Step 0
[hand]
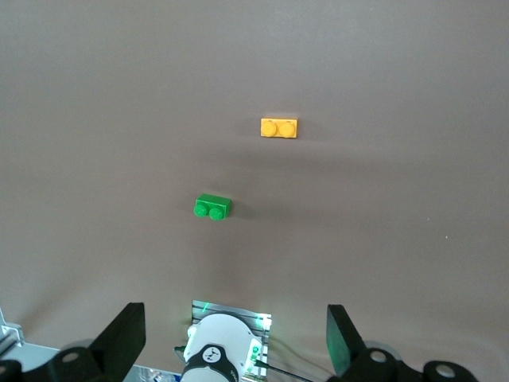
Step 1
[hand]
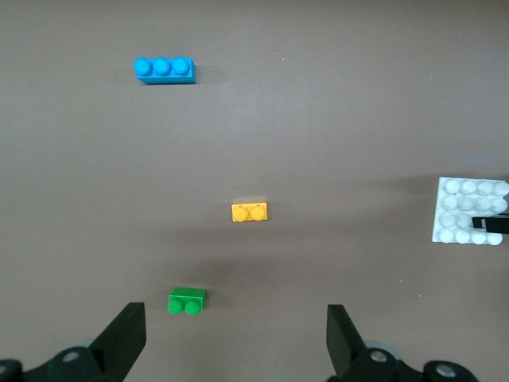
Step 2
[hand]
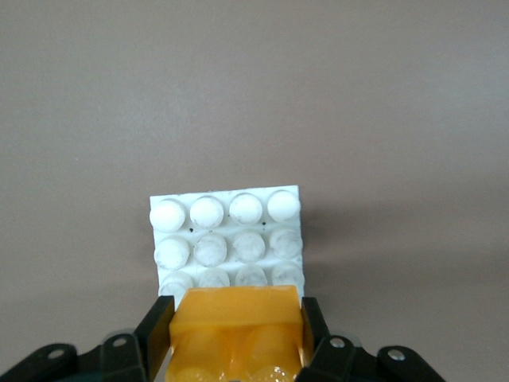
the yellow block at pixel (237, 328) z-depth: 0.14 m
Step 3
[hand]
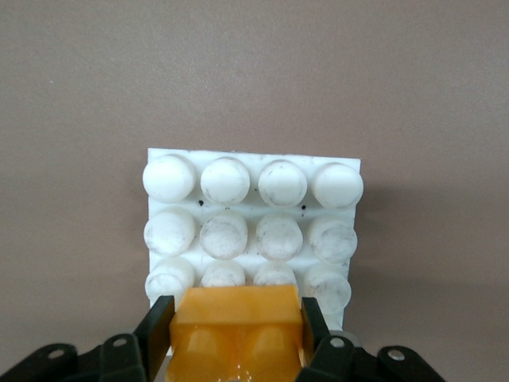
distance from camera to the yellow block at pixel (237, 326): 0.14 m
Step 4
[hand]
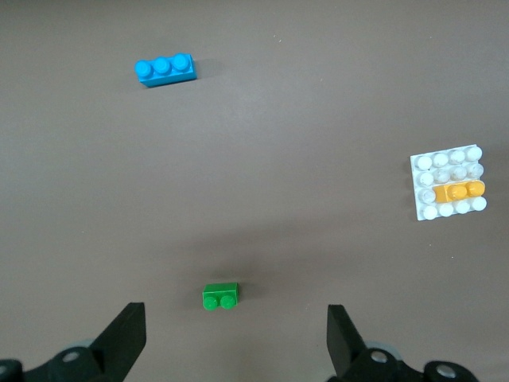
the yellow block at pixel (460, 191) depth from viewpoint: 0.54 m
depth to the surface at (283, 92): 0.56 m
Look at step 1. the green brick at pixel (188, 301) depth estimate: 0.56 m
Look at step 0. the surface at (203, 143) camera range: 0.61 m
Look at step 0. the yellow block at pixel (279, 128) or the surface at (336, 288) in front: The yellow block at pixel (279, 128)
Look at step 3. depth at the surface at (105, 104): 0.18 m
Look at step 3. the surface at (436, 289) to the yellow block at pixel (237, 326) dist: 0.15 m
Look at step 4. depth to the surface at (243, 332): 0.62 m
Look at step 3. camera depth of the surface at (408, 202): 0.19 m
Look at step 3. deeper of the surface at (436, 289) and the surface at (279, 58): The surface at (436, 289)
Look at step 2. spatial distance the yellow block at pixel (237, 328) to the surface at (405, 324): 0.23 m
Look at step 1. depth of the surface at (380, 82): 0.56 m
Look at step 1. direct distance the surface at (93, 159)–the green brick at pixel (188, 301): 0.32 m
